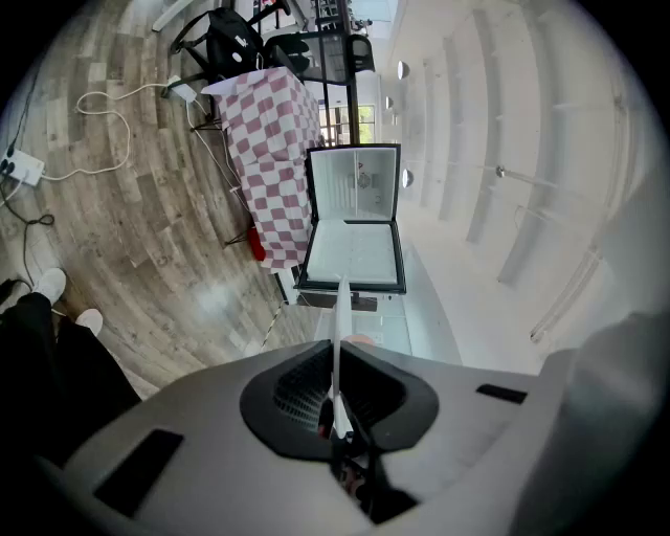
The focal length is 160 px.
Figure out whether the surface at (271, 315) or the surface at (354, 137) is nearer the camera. surface at (354, 137)
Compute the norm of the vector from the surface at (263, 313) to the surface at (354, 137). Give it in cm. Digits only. 192.5
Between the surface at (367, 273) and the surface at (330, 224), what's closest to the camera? surface at (367, 273)
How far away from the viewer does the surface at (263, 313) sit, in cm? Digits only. 167.0
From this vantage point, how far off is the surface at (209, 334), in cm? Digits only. 94.9
